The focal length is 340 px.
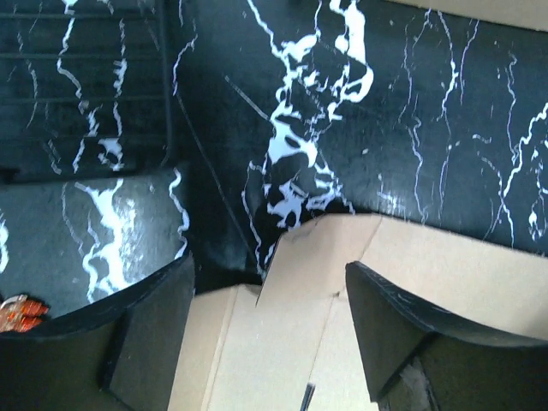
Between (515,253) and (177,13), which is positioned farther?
(515,253)

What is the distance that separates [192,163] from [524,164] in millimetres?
204

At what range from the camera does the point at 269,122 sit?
0.18m

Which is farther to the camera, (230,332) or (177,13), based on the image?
(230,332)

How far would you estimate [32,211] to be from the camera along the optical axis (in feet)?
0.55

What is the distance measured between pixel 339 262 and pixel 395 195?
52 mm

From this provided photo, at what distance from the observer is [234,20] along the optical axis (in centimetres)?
16.5

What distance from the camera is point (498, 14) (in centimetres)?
18.2

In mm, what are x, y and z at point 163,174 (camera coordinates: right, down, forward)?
(-58, -18, 174)

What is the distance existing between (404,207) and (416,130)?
46mm

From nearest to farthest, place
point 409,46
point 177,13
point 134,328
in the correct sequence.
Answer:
point 134,328 < point 177,13 < point 409,46

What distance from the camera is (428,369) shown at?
7.2cm

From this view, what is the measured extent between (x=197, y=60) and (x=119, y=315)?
0.435 feet

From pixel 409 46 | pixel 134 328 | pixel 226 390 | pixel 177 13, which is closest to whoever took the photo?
pixel 134 328

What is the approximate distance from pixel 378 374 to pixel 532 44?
8.26 inches

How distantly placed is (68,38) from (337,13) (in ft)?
0.43

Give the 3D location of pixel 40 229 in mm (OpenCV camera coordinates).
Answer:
(-120, 10, 170)

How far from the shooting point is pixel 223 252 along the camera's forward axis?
18.8cm

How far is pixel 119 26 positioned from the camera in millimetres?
157

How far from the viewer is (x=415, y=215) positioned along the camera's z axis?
203 mm

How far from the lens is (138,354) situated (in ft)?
0.28

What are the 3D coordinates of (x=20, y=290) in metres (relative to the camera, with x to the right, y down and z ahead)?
(-0.134, 0.043, 0.174)

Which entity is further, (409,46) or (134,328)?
(409,46)
